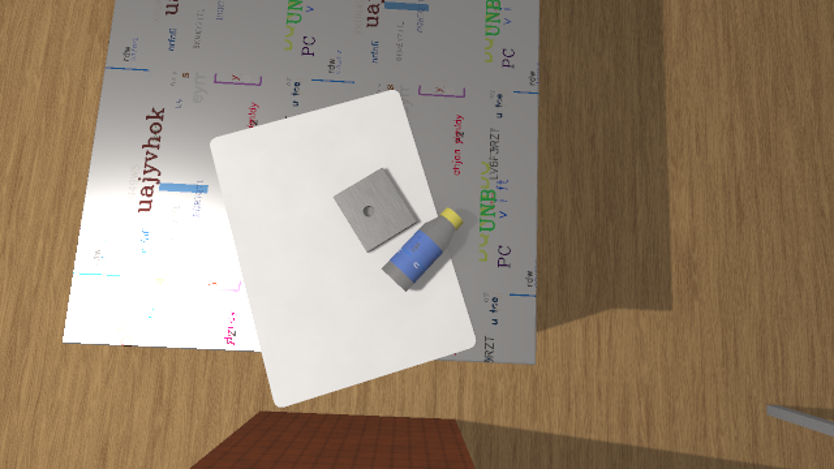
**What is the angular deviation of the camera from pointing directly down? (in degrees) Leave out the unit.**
8

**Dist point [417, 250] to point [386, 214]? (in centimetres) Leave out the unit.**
7

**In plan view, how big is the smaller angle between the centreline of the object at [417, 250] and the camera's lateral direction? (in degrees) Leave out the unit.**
47

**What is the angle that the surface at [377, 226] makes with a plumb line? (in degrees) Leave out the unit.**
90

